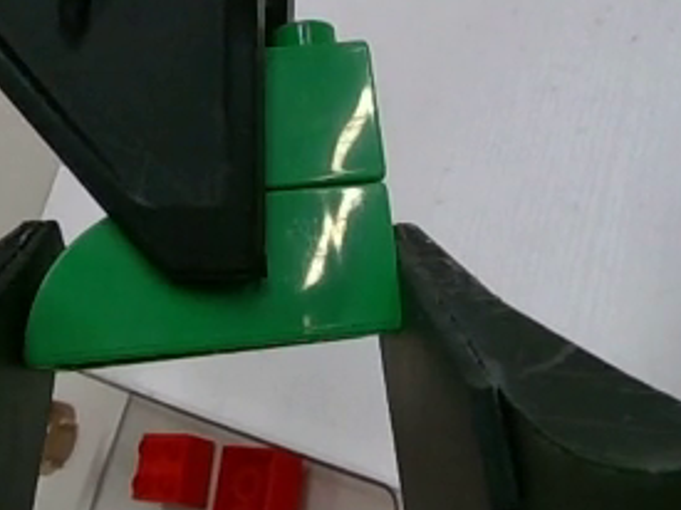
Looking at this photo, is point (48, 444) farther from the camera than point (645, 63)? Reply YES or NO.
YES.
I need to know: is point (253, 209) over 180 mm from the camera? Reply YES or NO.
NO.
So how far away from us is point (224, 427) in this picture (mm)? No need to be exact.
473 mm.
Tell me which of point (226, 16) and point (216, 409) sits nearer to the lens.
Point (226, 16).
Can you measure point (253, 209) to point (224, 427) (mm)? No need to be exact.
373 mm.
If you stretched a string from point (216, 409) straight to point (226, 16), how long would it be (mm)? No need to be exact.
386 mm.
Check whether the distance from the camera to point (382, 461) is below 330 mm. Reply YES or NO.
NO.
